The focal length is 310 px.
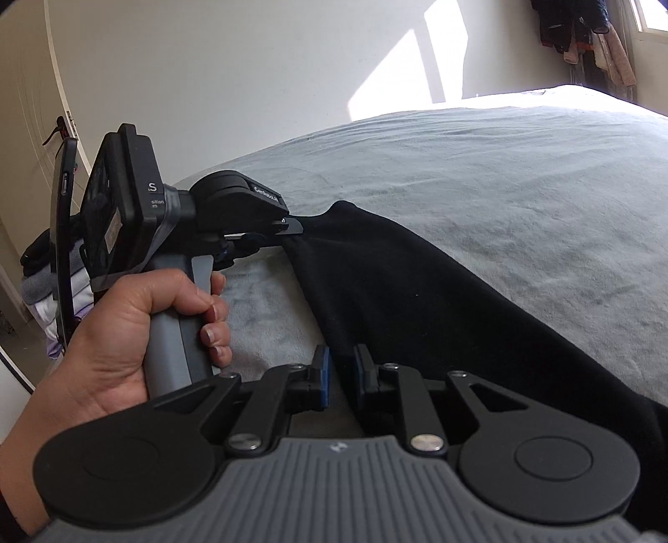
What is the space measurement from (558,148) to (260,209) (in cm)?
43.5

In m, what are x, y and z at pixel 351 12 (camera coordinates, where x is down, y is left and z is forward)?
(-1.293, -0.075, 1.110)

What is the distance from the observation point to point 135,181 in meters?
0.14

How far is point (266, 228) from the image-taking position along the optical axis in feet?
0.79

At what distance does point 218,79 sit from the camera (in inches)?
45.06

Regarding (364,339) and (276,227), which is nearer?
(364,339)

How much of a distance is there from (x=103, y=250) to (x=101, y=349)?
0.07 m

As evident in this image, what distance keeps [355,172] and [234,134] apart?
3.689 feet

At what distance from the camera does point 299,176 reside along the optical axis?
52.0 centimetres

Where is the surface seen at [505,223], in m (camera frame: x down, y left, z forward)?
(-0.045, -0.142, 0.230)

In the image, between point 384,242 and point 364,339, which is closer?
point 364,339

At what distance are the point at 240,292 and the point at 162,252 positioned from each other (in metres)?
0.09

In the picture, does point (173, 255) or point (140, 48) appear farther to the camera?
point (140, 48)

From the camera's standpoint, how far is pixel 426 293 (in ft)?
0.56

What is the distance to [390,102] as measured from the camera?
1414 millimetres

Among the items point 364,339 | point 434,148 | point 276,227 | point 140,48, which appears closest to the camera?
point 364,339

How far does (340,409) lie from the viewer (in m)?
0.14

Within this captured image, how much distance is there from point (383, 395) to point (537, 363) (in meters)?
0.08

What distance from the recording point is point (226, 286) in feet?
0.88

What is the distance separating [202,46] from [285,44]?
391 millimetres

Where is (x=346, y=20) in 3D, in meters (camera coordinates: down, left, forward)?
(-1.246, -0.050, 1.129)

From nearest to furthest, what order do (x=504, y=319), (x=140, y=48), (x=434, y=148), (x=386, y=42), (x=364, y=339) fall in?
(x=504, y=319) → (x=364, y=339) → (x=434, y=148) → (x=140, y=48) → (x=386, y=42)

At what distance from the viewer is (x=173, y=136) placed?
4.009 feet
